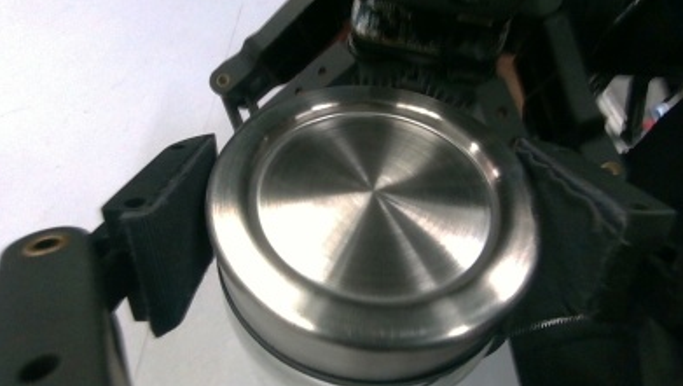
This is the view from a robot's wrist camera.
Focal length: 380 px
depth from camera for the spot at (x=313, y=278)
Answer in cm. Looks like 7.3 centimeters.
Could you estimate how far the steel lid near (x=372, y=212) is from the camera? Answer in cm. 8.3 centimeters.
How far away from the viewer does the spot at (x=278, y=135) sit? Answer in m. I'd estimate 0.093 meters.
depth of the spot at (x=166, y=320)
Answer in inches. Depth: 3.1 inches.
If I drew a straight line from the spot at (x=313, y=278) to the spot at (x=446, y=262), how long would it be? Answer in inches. That's roughly 1.1 inches.
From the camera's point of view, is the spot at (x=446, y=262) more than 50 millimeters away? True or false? true
